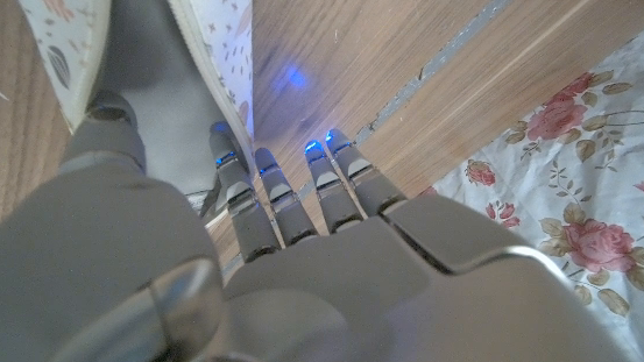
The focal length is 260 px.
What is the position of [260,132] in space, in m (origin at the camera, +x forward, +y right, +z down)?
(0.203, -0.050, -0.036)

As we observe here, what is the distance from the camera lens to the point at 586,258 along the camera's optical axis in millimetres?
333

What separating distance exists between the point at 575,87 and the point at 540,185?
5.00 inches

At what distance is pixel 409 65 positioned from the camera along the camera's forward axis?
21.8 centimetres

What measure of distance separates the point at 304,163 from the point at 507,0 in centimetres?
20.0

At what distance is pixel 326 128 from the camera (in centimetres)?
23.4

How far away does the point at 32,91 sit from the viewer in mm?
116

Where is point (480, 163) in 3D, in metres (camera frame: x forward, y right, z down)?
(0.429, 0.244, -0.025)

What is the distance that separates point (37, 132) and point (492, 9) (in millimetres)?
313

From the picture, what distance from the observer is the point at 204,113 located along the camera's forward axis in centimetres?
14.1

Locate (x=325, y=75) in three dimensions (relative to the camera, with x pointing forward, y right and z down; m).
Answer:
(0.188, 0.002, -0.071)

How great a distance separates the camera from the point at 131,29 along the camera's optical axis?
0.331 ft

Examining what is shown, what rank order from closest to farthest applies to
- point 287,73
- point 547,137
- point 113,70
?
point 113,70, point 287,73, point 547,137

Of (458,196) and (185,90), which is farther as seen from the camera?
(458,196)

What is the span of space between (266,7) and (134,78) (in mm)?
74

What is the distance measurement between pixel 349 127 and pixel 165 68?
16.4 cm

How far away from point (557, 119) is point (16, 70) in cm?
52.7

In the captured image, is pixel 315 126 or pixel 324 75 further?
pixel 315 126

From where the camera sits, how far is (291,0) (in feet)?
0.46

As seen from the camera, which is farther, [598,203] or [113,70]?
[598,203]

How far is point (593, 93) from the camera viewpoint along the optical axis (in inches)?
14.17

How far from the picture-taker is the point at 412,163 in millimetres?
368

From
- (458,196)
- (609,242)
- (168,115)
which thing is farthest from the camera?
(458,196)
